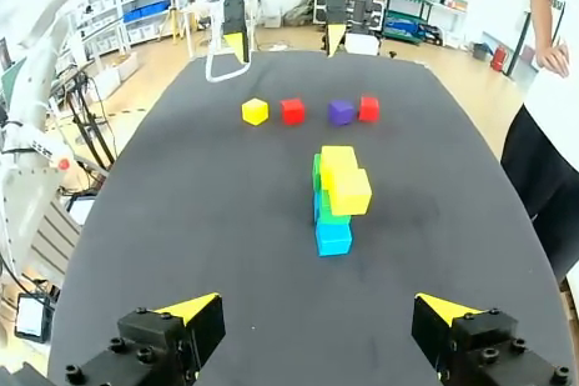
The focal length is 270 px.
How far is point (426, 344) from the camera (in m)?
0.086
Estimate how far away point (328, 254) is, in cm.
27.1
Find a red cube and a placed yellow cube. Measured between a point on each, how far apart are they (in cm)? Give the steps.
Red cube: at (292, 108), depth ≈ 39.5 cm
Placed yellow cube: at (335, 158), depth ≈ 23.9 cm
Gap in the image plane ≈ 12.7 cm
Depth gap = 39.5 - 23.9 = 15.6 cm
Distance = sqrt(gap in the image plane^2 + depth gap^2) = sqrt(12.7^2 + 15.6^2) = 20.1 cm
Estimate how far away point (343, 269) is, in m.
0.266
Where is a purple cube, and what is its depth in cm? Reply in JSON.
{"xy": [340, 109], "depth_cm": 40.1}
